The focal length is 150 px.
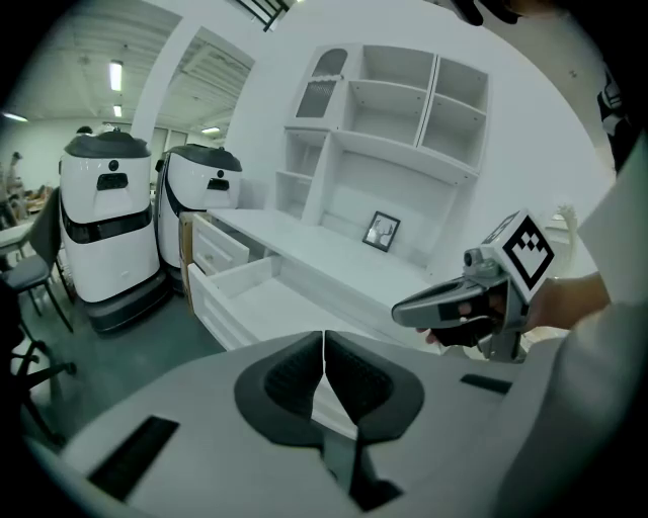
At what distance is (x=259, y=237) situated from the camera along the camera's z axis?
48.7cm

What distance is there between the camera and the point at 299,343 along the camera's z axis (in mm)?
86

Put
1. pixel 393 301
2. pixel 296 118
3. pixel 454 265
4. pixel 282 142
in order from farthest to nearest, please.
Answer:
1. pixel 282 142
2. pixel 296 118
3. pixel 454 265
4. pixel 393 301

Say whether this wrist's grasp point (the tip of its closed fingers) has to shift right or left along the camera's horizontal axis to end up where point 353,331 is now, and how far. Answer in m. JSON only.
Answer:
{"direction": "right", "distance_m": 0.080}

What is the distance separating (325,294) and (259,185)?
1222 millimetres

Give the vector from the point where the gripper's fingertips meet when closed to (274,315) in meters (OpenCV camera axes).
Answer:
(-0.137, 0.099, 0.273)

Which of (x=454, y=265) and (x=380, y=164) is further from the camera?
(x=380, y=164)

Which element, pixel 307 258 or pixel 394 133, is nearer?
pixel 307 258

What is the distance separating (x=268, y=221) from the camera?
71.3 cm

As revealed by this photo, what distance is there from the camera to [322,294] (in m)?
0.496

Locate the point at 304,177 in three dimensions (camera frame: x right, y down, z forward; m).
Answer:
(-0.105, -0.434, 0.769)

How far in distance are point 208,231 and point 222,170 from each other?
2.271ft

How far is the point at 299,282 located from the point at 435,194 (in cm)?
87.7

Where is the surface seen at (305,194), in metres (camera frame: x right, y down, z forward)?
(-0.131, -0.450, 1.043)

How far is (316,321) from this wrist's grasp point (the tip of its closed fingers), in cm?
33.2

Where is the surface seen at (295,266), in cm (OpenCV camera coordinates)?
(-9.8, 3.0, 51.9)

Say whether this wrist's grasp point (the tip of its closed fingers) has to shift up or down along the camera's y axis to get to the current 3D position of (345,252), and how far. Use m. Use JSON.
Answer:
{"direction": "up", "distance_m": 0.076}

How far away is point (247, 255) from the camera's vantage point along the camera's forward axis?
42.9cm

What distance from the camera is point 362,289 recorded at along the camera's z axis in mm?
387

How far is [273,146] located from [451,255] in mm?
1461

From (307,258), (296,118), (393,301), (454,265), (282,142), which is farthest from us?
(282,142)

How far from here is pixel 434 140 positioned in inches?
25.58

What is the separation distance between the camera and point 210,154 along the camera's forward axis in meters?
0.756

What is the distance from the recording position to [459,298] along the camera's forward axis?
0.402ft

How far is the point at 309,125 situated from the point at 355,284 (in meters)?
0.838

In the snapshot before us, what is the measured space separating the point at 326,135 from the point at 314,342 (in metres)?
0.895
